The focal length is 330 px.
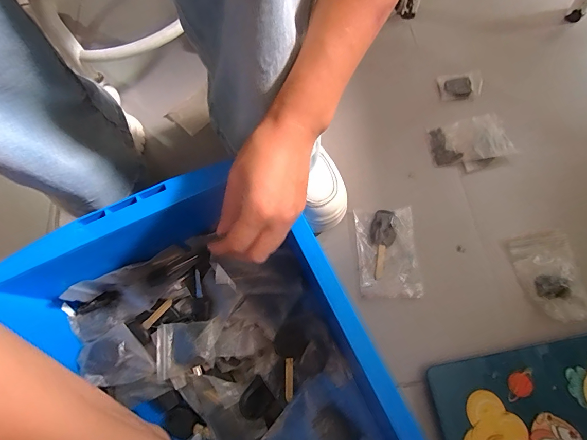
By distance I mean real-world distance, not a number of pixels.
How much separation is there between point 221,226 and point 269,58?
0.14m

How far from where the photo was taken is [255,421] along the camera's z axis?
0.35 metres

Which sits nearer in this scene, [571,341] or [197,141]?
[571,341]

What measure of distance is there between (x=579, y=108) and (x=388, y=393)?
0.59 m

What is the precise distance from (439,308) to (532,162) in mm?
319

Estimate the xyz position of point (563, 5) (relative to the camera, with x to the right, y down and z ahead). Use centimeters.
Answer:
(45.7, -36.4, 54.7)

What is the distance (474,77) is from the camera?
50.4cm

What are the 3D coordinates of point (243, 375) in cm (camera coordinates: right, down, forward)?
(-5.6, 17.4, 37.1)

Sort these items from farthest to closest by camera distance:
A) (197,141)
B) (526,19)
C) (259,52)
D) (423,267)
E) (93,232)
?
(526,19)
(197,141)
(423,267)
(93,232)
(259,52)

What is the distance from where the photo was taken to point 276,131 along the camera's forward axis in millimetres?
255

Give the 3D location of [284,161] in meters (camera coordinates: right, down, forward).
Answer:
(-0.007, -0.046, 0.255)

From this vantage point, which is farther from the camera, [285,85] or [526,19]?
[526,19]

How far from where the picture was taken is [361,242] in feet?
1.44

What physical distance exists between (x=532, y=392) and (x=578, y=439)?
5.7 centimetres

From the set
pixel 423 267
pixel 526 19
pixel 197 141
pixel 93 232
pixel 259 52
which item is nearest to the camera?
pixel 259 52

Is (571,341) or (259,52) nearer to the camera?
(259,52)

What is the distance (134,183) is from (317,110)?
0.25m

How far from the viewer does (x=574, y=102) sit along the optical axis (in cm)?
54.8

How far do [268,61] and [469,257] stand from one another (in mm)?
355

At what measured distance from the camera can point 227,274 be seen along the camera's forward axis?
14.16 inches

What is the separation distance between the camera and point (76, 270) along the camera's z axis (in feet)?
1.16

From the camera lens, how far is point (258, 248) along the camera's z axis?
0.873 ft

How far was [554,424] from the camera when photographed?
342mm
